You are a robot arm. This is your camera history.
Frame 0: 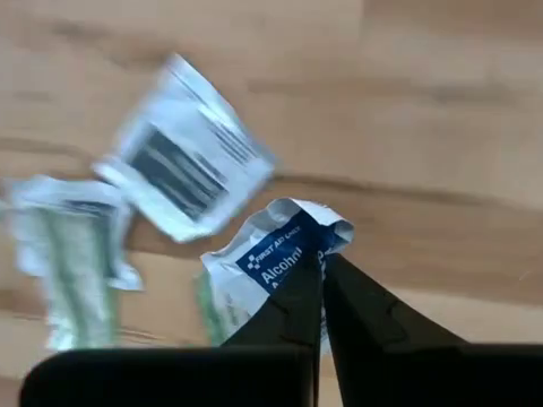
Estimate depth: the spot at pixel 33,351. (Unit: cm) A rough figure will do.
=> 19 cm
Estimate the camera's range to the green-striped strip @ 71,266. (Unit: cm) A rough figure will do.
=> 17 cm
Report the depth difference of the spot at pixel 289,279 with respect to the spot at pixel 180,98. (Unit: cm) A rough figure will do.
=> -5 cm
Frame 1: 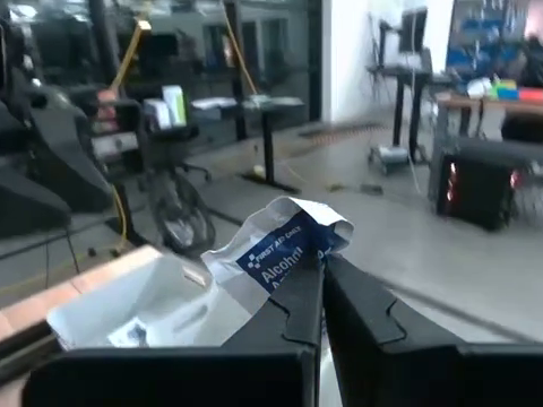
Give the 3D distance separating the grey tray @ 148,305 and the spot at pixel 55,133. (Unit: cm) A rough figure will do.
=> 46 cm
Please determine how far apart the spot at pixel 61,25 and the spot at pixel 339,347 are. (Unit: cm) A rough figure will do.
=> 363 cm
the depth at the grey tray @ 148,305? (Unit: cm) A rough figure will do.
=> 60 cm
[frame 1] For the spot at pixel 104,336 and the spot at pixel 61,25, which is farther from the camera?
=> the spot at pixel 61,25
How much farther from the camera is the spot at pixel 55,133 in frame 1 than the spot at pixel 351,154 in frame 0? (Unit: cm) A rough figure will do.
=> 6 cm
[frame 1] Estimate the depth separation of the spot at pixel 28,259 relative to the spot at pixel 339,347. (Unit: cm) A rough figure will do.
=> 232 cm
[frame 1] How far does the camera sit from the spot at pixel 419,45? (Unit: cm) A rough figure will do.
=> 330 cm
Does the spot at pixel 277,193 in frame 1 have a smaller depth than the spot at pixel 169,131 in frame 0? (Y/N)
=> N
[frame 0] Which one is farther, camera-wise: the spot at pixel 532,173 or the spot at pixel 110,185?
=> the spot at pixel 110,185
